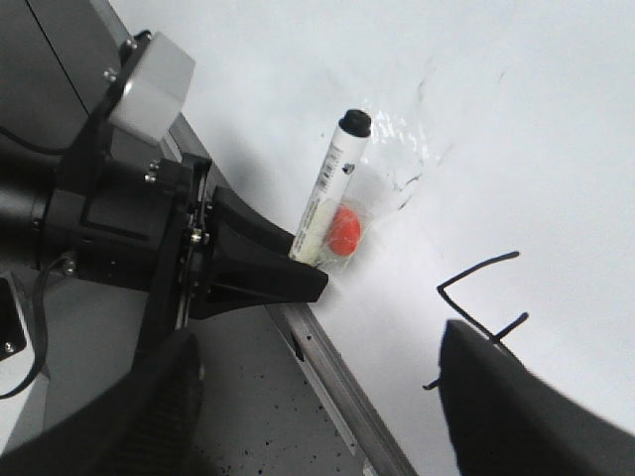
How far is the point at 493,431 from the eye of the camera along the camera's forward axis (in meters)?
0.08

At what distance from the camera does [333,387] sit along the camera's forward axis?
0.960 ft

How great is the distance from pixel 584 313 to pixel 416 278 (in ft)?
0.28

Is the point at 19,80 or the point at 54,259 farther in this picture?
the point at 19,80

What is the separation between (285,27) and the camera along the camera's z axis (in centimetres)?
35.2

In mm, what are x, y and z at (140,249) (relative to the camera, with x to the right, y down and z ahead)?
(-84, 10, 226)

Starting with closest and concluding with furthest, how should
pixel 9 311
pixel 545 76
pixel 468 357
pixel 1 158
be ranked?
pixel 468 357, pixel 1 158, pixel 545 76, pixel 9 311

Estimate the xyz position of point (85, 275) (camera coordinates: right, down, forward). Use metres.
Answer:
(-0.113, 0.023, 0.234)

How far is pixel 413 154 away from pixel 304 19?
0.448 feet

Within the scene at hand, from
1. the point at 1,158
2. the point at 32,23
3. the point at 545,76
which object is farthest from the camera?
the point at 32,23

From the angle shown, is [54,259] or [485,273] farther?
[485,273]

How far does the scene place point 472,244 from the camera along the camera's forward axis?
0.25m

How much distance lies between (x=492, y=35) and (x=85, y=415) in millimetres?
254

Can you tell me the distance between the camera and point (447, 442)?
255mm

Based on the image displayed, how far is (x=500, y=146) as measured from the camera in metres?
0.25

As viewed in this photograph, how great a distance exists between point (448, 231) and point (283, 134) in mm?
144

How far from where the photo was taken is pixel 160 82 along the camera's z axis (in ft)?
0.64

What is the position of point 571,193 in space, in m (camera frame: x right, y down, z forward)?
(0.116, -0.016, 0.226)

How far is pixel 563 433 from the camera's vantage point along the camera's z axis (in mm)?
69

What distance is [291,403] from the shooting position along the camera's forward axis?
1.14 m

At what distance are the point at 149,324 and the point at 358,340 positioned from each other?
13.2 cm

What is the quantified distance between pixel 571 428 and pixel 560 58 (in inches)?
8.33

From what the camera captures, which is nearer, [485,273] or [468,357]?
[468,357]
